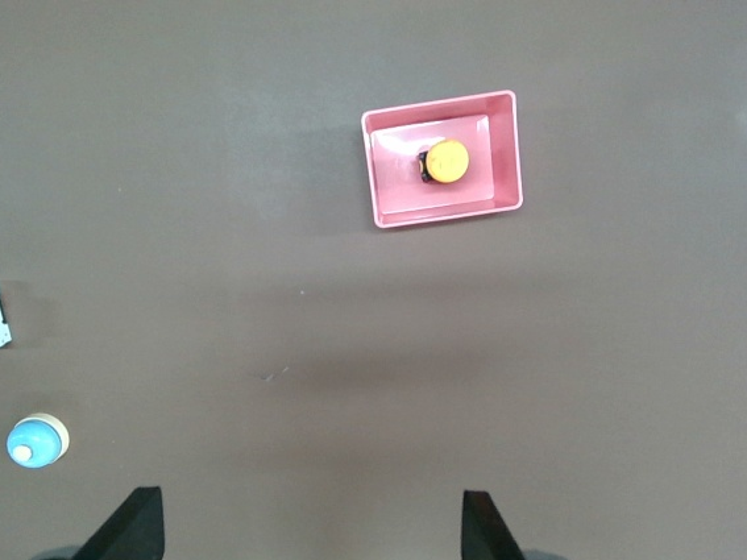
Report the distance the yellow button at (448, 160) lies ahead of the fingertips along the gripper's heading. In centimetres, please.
32.9 cm

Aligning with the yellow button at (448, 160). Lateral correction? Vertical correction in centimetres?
10.4 cm to the right, then 17.0 cm up

